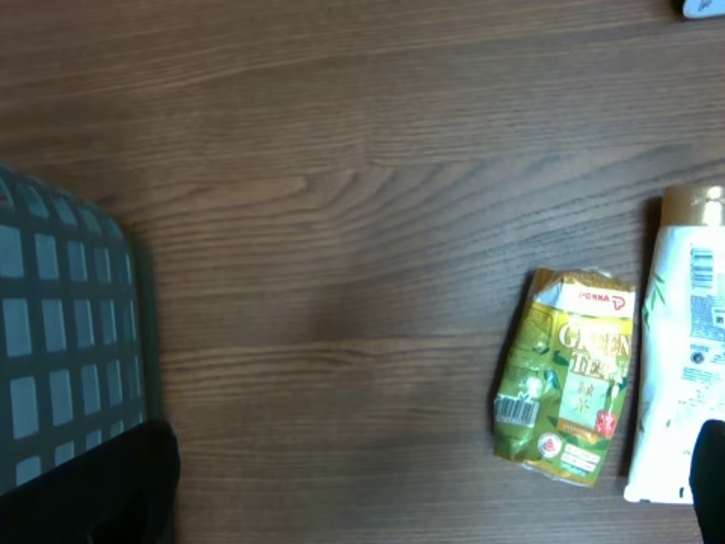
[request] If the gripper drifted off the white tube and ended up over the green packet at column 561, row 398, which way did it drift, left or right? Answer in JSON.
[reply] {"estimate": "left"}
[request] Putting the white tube and the green packet at column 561, row 398 in a lunchbox without changing their sideways order in the image, on which side does the green packet at column 561, row 398 end up: right or left? Answer in JSON.
[reply] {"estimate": "left"}
